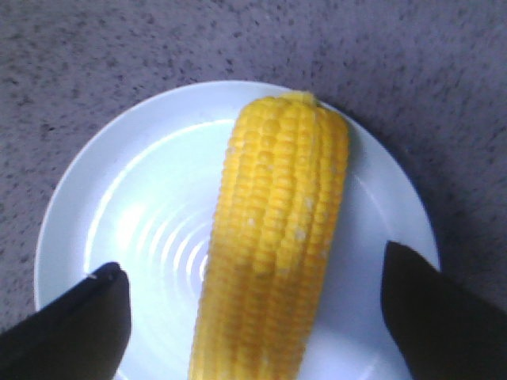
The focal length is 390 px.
Q: Where is the corn relative to the plate at 132,202 in the image, left or right?
A: right
Q: Down or up — which way should the gripper shift in the frame to approach the corn?
A: up
